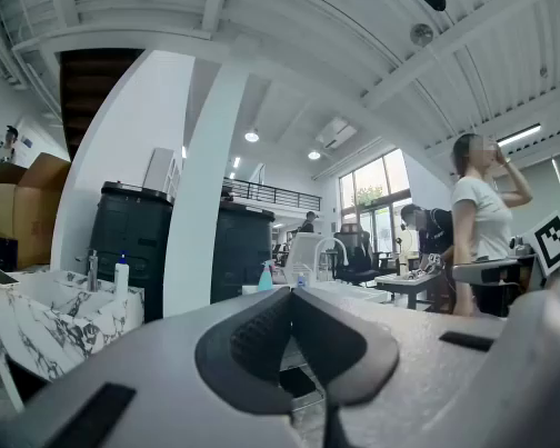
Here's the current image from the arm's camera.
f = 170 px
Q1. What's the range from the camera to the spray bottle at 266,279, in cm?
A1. 93.9

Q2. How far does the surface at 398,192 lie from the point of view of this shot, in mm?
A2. 4647

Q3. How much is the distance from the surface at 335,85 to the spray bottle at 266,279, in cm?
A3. 199.0

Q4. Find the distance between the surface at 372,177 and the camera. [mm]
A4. 5568

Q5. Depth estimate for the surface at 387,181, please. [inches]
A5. 196.9

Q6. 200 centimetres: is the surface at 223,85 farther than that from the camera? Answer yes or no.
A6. no

